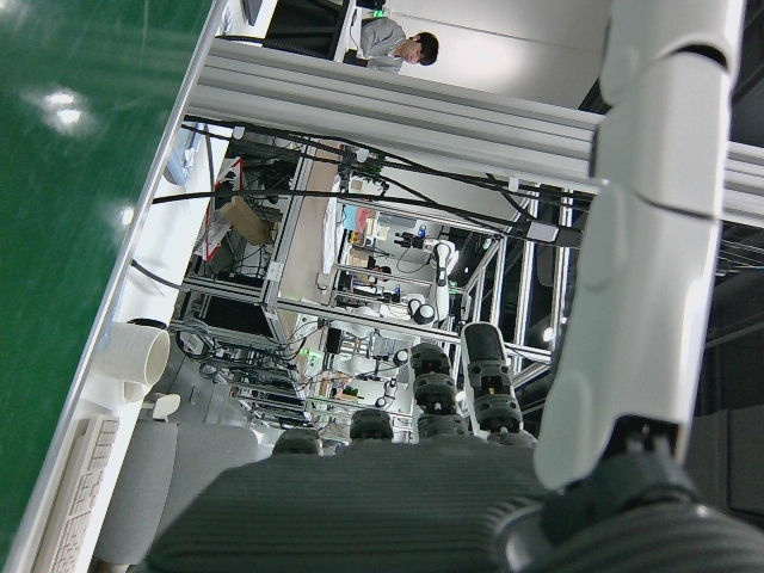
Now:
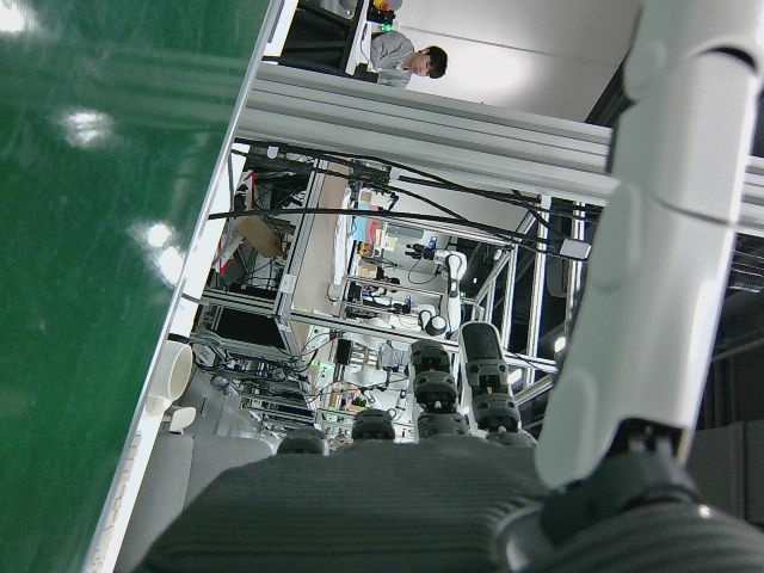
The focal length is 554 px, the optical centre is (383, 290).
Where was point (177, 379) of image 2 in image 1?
[154, 364]
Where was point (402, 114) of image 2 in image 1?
[370, 95]
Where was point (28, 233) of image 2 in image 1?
out of view
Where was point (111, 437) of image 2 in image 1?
[43, 415]
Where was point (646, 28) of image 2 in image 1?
moved
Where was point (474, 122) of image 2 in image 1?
[442, 104]
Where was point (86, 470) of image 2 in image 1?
[13, 448]
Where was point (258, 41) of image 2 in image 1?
[210, 15]
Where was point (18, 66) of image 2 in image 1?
out of view
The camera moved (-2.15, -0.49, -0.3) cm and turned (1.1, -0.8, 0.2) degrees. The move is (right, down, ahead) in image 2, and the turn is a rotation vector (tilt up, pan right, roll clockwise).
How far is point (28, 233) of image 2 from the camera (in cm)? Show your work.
Match in image 1: out of view, so can't triangulate
Depth ≈ 13.8 cm
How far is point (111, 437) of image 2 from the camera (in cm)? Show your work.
Match in image 1: (43, 415)
Lens distortion: small
Corrected for the turn = (43, 415) rotated by (-1.1, 0.8, -0.2) degrees = (53, 426)
Shift in x = 53 - 111 = -58 px
Pixels from centre = 53 - 383 = -330 px
Depth = (focal length × move right - pixels from centre × move ahead) / shift = (554 × (-2.15) - (-330) × (-0.3)) / (-58) = (-1191.1 - 99) / (-58) = -1290.1 / (-58) = 22.2 cm
